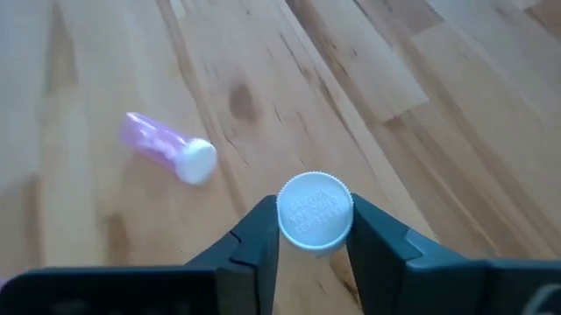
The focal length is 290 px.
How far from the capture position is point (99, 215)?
18.1 cm

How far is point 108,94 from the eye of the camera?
22.0cm

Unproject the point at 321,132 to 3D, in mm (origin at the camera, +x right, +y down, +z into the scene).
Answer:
(22, -16, 179)

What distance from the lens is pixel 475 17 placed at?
0.636ft

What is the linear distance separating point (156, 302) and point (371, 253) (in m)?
0.056

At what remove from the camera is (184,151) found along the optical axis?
16.0 cm

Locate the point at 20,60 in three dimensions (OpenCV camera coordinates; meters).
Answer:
(-0.236, -0.086, 0.250)

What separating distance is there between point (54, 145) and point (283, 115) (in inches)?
6.79

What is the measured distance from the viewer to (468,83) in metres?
0.177

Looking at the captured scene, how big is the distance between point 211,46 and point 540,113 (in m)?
0.222

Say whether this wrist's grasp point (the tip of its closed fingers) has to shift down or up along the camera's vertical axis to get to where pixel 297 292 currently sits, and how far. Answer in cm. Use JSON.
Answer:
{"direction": "down", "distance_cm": 5.2}

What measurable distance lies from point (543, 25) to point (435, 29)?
6.5 centimetres

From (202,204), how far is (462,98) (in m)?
0.172

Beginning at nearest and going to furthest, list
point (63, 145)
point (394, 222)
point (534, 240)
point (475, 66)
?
point (394, 222), point (534, 240), point (475, 66), point (63, 145)

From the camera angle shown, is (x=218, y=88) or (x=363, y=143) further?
(x=218, y=88)

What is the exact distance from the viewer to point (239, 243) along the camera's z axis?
6.7 centimetres

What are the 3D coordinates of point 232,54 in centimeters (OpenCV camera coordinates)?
(-4.0, -7.8, 21.5)

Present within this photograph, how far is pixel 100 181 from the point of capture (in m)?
0.191

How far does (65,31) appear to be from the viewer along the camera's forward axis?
257mm

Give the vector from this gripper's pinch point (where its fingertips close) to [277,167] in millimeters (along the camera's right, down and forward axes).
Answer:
(-16, -13, 66)

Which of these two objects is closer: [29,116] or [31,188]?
[31,188]

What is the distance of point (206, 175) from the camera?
0.178 m

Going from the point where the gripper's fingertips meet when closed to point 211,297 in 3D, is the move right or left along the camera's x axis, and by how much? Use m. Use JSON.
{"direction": "left", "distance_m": 0.020}

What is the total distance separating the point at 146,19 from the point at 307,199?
0.784ft

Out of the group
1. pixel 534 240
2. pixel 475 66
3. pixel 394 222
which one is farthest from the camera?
pixel 475 66

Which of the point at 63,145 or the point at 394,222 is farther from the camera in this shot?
the point at 63,145

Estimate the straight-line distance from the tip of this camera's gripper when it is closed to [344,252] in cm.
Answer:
5.7
